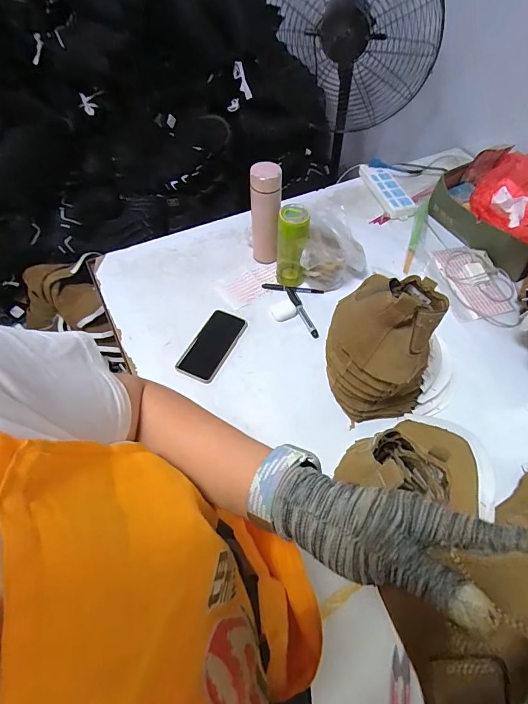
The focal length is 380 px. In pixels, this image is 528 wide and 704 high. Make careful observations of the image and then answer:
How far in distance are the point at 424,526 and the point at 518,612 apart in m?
0.061

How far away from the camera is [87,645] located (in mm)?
189

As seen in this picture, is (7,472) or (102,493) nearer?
(7,472)

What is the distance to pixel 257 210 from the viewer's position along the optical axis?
0.835 meters

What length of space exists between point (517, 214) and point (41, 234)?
5.499 ft

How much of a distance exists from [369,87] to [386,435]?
1352 mm

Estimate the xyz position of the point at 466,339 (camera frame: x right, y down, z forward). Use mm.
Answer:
(475, -30, 858)

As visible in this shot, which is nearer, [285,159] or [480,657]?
[480,657]

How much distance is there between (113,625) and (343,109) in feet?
5.277

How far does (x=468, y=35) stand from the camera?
111.1 centimetres

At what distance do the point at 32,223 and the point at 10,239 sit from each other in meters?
0.116

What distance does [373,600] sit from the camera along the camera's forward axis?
1.872 feet

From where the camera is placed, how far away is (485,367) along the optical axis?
830 mm

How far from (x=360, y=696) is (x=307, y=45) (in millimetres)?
1593

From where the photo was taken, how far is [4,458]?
192 mm

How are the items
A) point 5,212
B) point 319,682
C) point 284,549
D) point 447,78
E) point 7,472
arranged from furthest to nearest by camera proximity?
point 5,212, point 447,78, point 319,682, point 284,549, point 7,472

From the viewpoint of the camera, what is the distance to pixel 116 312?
864 millimetres

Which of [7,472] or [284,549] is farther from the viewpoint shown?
[284,549]

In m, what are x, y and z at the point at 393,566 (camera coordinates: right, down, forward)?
(0.076, 0.123, 0.223)

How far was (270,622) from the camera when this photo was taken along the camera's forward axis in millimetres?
382

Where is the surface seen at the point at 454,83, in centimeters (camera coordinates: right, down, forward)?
(66.3, -93.4, 122.6)

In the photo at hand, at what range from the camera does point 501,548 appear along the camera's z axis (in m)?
0.209

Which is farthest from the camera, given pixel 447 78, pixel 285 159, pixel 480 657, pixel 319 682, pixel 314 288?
pixel 285 159
